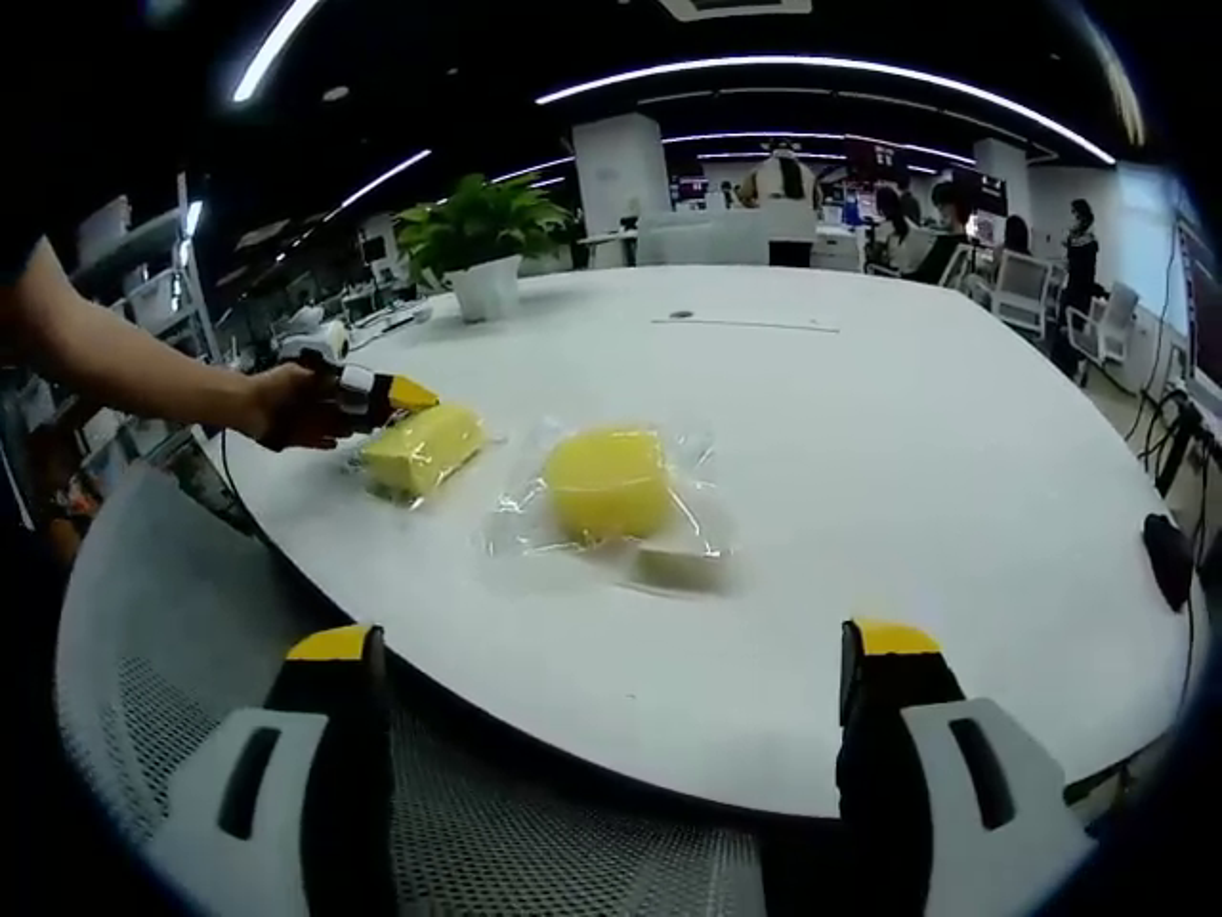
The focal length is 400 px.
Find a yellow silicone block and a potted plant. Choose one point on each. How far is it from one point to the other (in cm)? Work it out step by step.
Yellow silicone block: pixel (604, 476), depth: about 23.0 cm
Potted plant: pixel (472, 237), depth: about 66.7 cm
Gap across the image: about 50.9 cm
Depth gap = 66.7 - 23.0 = 43.7 cm
Total distance = sqrt(gap across the image^2 + depth gap^2) = sqrt(50.9^2 + 43.7^2) = 67.1 cm
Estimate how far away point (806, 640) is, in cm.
16.2
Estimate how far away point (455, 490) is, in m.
0.307
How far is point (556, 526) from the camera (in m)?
0.257
